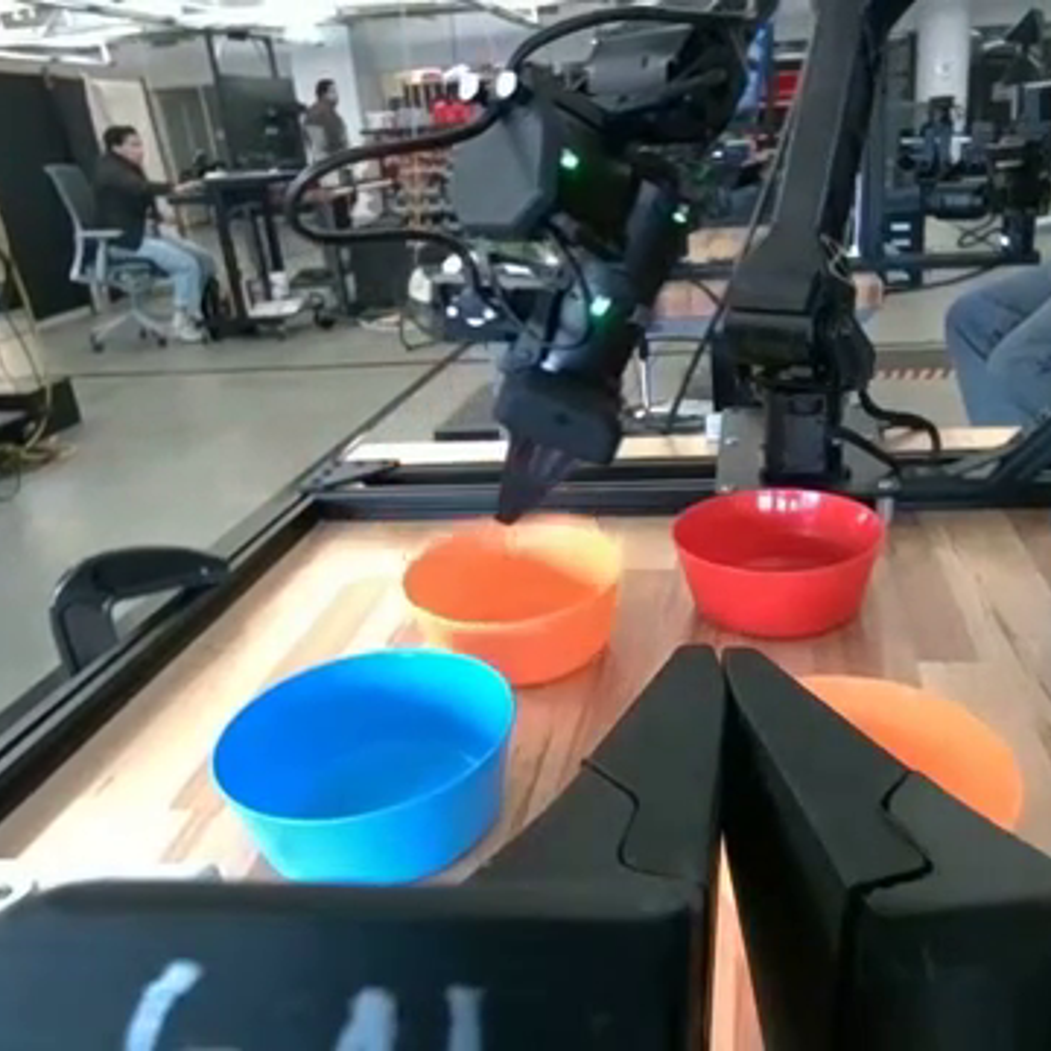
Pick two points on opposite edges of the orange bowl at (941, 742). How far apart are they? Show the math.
Real size ≈ 8.2 cm
Edges: (843, 678), (1022, 794)
Size in the image = √((1022 − 843)² + (794 − 678)²) = 213 px
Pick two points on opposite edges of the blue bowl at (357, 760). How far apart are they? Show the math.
Real size ≈ 11.4 cm
Edges: (214, 766), (503, 766)
Size in the image = 503 − 214 = 289 px
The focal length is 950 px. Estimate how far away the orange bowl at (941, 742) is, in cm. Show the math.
Distance = focal length × real size / size in the image = 950 × 8.2 / 213 = 36.6 cm
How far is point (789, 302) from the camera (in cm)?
60.9
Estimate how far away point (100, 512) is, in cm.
317.9
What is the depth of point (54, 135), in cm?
424.0
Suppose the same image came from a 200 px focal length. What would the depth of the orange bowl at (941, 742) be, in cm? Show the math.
Distance = focal length × real size / size in the image = 200 × 8.2 / 213 = 7.7 cm
